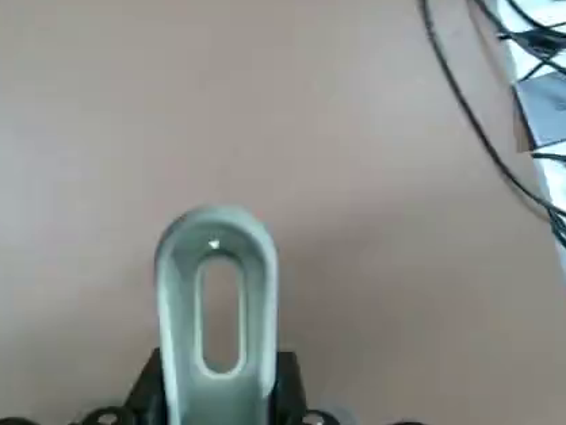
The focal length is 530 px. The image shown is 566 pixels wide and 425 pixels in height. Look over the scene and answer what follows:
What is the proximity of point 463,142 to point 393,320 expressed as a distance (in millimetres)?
173

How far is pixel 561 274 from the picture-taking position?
1.683 ft

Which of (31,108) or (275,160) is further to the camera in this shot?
(275,160)

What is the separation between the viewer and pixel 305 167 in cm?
44.1

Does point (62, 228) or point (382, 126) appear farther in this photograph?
point (382, 126)

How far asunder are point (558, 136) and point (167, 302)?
461 millimetres

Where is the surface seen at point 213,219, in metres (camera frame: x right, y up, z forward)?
(-0.017, -0.002, 0.129)

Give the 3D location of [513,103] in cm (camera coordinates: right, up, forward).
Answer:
(21.6, 10.2, 50.2)

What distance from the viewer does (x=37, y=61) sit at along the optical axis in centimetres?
38.1

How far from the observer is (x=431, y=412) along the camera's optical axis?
18.49 inches

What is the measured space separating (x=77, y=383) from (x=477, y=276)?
0.35 meters

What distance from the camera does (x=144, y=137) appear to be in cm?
40.2

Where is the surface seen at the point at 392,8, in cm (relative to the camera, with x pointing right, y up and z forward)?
(9.6, 18.0, 46.7)

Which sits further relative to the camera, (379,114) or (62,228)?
(379,114)

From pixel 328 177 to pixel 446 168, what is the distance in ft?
0.37

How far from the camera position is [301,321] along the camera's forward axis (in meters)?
0.44

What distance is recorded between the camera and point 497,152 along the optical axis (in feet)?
1.62

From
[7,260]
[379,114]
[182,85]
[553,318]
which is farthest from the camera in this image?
[553,318]

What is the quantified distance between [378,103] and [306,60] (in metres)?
0.07

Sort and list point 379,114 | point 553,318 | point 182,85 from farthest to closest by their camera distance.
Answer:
point 553,318, point 379,114, point 182,85

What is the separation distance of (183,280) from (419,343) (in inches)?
14.76

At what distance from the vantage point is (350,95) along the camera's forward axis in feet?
1.49

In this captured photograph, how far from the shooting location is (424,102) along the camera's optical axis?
474mm
